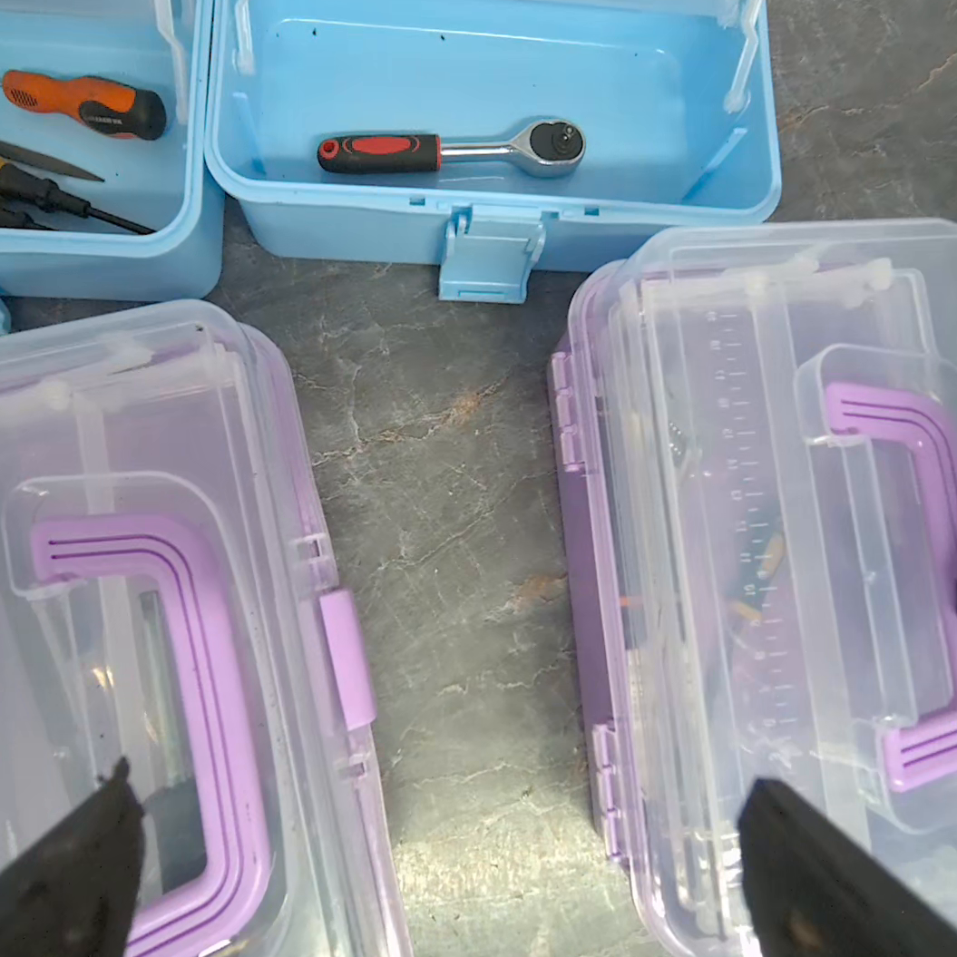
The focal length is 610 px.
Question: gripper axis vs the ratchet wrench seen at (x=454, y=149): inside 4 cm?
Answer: no

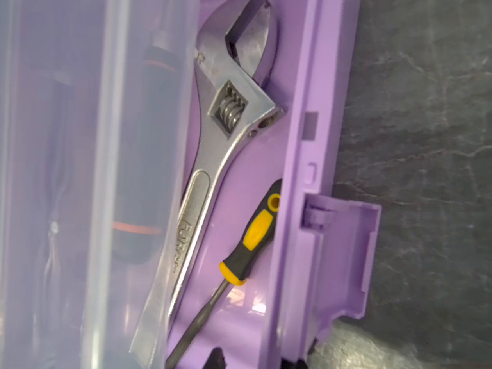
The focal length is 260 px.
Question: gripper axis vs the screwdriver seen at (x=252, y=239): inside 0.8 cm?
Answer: no

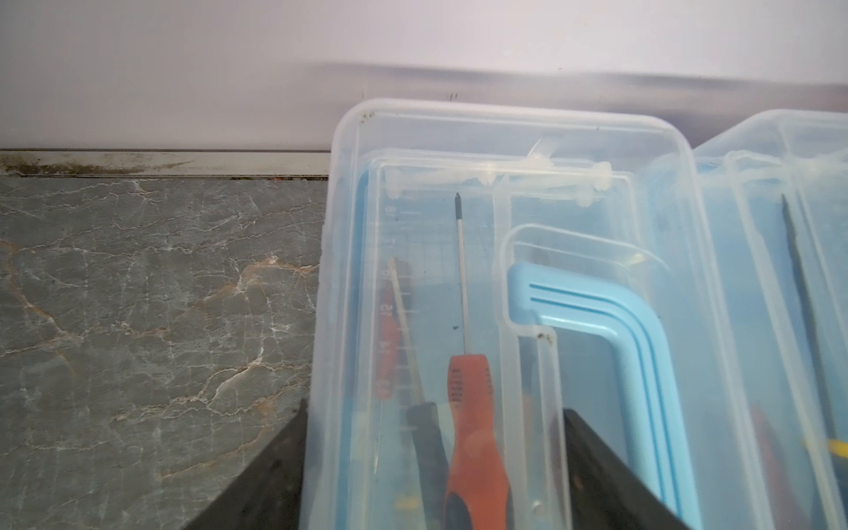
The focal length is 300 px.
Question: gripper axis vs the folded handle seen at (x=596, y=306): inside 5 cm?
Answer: no

